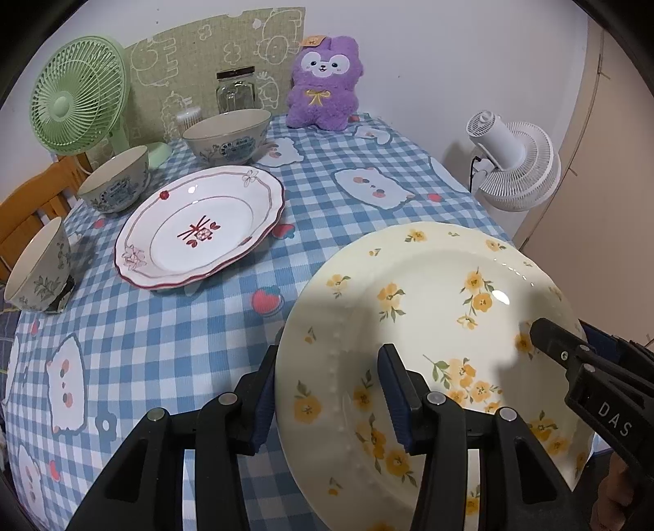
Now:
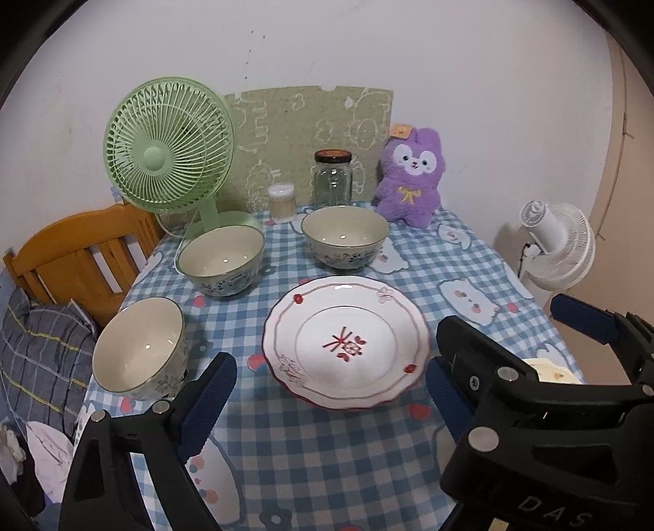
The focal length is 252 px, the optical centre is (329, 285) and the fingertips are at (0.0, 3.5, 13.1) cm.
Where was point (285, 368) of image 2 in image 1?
[127, 255]
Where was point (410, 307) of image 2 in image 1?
[272, 184]
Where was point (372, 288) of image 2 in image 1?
[238, 174]
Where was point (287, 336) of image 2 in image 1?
[146, 230]
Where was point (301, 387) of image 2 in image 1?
[131, 270]
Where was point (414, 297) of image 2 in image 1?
[297, 184]
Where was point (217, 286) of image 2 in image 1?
[101, 199]
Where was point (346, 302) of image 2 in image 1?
[213, 192]
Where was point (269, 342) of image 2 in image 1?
[123, 236]
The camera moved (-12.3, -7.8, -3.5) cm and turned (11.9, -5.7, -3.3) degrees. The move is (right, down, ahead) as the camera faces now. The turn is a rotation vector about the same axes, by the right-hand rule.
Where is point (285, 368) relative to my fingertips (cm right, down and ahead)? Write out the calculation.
Match in image 1: (127, 255)
Lens distortion: too large to triangulate
Depth: about 23.1 cm
Right of the camera: about -4.2 cm
Down from the camera: about 7.9 cm
Offset = (right, down, depth) - fingertips = (-4.2, 7.9, 23.1) - (0.0, 3.5, 13.1) = (-4.2, 4.4, 10.0) cm
Between the fingers? no
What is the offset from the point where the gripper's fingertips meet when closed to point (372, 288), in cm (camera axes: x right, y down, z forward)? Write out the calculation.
Match in image 1: (238, 174)
Lens distortion: too large to triangulate
Depth: about 31.3 cm
Right of the camera = (x - centre x) * depth / focal length = (372 - 329) * 31.3 / 252 = 5.3 cm
Down from the camera = (y - centre y) * depth / focal length = (288 - 285) * 31.3 / 252 = 0.4 cm
Offset = (right, down, depth) - fingertips = (5.3, 0.4, 31.3) - (0.0, 3.5, 13.1) = (5.3, -3.1, 18.2) cm
Between the fingers? no
